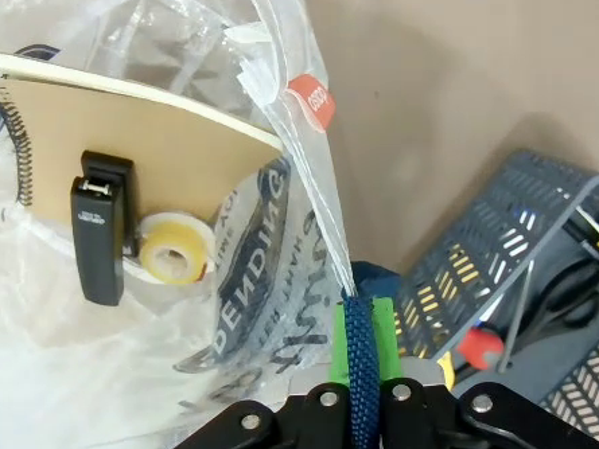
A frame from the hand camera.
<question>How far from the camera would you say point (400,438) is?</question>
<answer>8.4 cm.</answer>
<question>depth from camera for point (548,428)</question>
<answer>8.0 cm.</answer>
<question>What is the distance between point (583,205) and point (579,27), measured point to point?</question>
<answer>13.9 cm.</answer>
